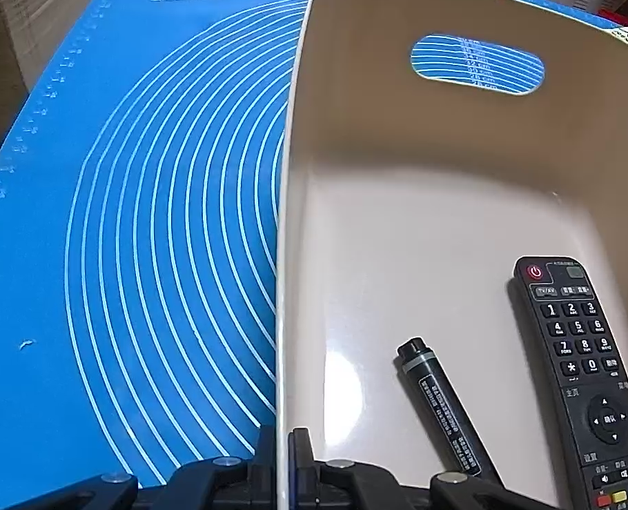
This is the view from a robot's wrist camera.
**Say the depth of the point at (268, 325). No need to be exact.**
24 centimeters.

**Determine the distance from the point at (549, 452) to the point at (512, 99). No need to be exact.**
The distance is about 19 centimeters.

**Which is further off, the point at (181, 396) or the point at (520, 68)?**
The point at (520, 68) is further.

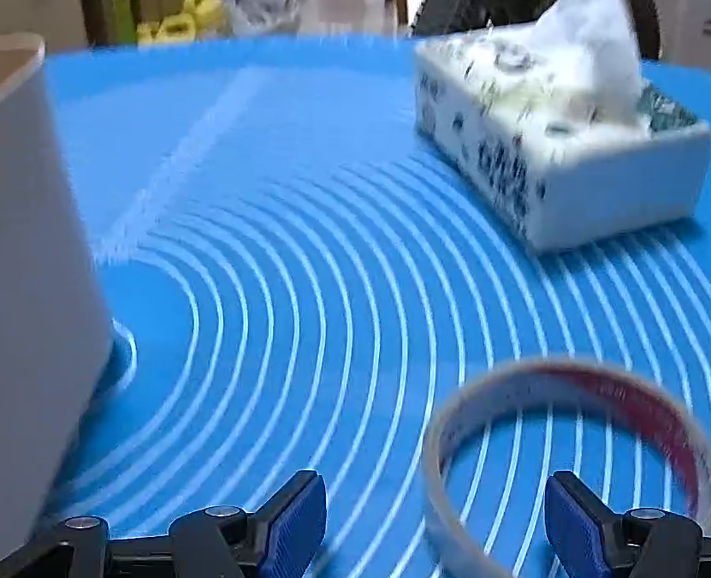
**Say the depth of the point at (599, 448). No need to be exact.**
18 centimeters.

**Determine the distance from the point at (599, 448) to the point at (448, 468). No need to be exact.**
The distance is about 5 centimeters.

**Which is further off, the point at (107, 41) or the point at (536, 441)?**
The point at (107, 41) is further.

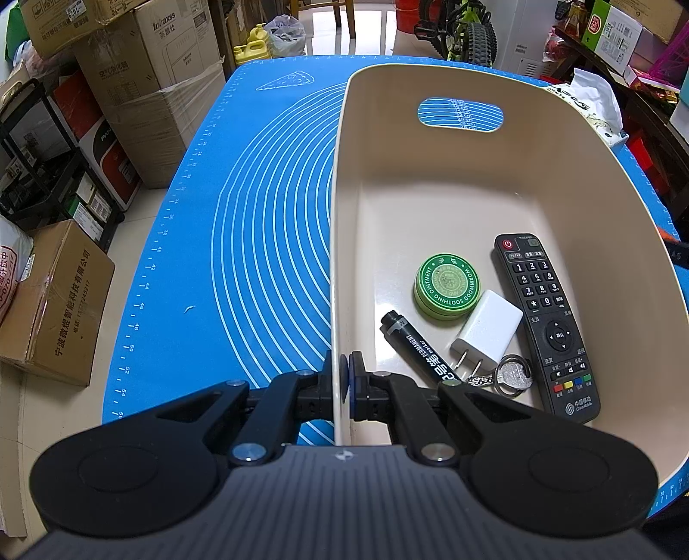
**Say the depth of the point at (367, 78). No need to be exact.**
21 centimeters.

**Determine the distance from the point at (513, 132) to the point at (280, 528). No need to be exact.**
The distance is about 32 centimeters.

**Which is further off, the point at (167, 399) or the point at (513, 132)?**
The point at (513, 132) is further.

